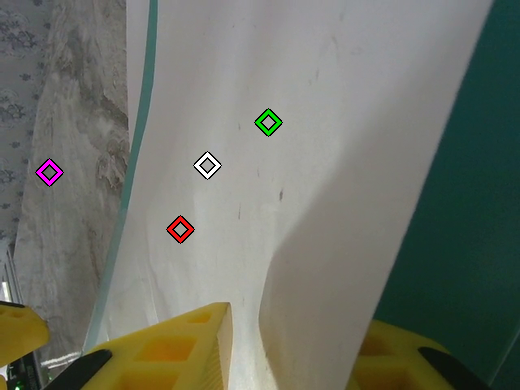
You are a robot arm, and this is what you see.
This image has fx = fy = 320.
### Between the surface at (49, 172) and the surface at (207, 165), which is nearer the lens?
Comparing the surface at (207, 165) and the surface at (49, 172), the smaller distance from the camera belongs to the surface at (207, 165).

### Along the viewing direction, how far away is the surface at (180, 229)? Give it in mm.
From the lens, the surface at (180, 229) is about 179 mm away.

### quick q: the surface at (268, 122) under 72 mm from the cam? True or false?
False

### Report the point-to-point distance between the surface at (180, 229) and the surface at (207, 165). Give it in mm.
Going straight from the surface at (180, 229) to the surface at (207, 165) covers 41 mm.

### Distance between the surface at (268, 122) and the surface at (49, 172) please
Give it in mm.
The vector from the surface at (268, 122) to the surface at (49, 172) has a length of 383 mm.

